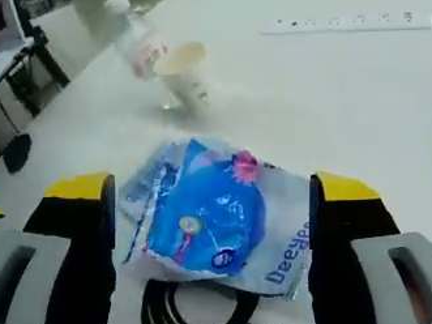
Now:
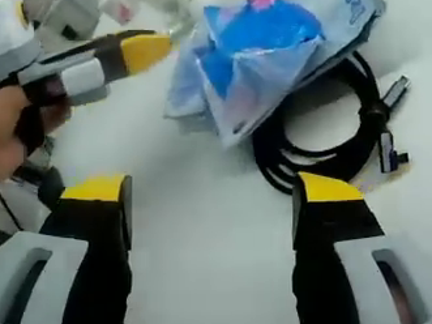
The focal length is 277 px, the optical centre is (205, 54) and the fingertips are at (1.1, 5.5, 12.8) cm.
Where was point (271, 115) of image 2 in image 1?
[167, 281]
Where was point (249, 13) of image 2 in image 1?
[226, 171]
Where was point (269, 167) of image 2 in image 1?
[151, 312]
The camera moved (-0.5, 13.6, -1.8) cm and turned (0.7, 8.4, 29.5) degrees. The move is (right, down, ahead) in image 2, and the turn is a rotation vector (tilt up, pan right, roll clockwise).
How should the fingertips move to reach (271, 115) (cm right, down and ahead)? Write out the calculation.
Match in image 1: (167, 281)
Lens distortion: too large to triangulate
Depth by eye ≈ 20.4 cm
Right of the camera ≈ 5.0 cm
Down from the camera ≈ 4.7 cm
Offset = (right, down, depth) - fingertips = (5.0, 4.7, 20.4) - (1.1, 5.5, 12.8) = (3.9, -0.8, 7.6) cm
Would the fingertips close on that exact spot? no
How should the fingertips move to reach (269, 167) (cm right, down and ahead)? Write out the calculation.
Match in image 1: (151, 312)
Lens distortion: too large to triangulate
Depth by eye ≈ 18.1 cm
Right of the camera ≈ 4.5 cm
Down from the camera ≈ 8.1 cm
Offset = (right, down, depth) - fingertips = (4.5, 8.1, 18.1) - (1.1, 5.5, 12.8) = (3.4, 2.6, 5.3) cm
Would the fingertips close on that exact spot? no
